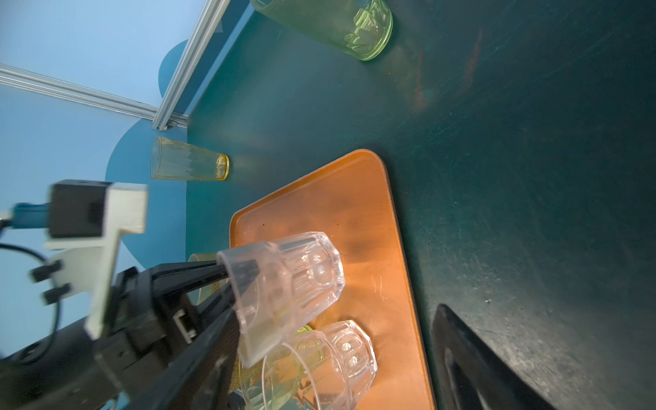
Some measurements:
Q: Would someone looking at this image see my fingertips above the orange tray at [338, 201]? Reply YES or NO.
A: NO.
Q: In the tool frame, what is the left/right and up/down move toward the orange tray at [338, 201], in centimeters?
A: right by 1.4 / down by 6.0
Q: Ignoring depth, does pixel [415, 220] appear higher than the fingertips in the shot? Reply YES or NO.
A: YES.
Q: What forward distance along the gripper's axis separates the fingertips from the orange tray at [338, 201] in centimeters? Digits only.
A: 19.6
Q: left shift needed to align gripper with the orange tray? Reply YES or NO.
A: NO.
